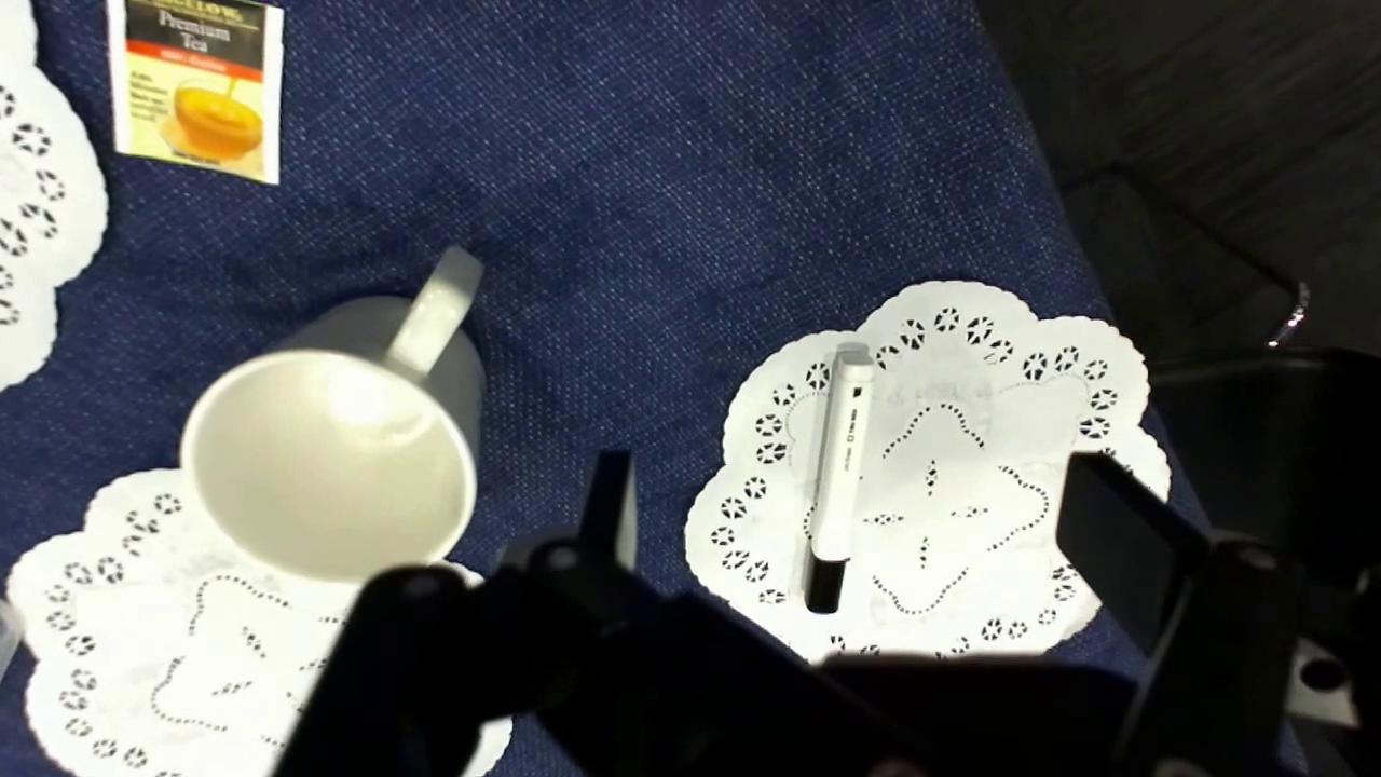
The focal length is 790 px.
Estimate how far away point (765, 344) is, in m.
0.356
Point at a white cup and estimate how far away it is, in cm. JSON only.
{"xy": [332, 427], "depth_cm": 34.0}
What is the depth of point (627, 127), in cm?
31.1
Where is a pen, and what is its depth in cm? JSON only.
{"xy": [850, 373], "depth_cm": 34.8}
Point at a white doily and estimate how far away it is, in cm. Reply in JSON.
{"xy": [1009, 390], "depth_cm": 37.8}
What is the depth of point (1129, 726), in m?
0.076
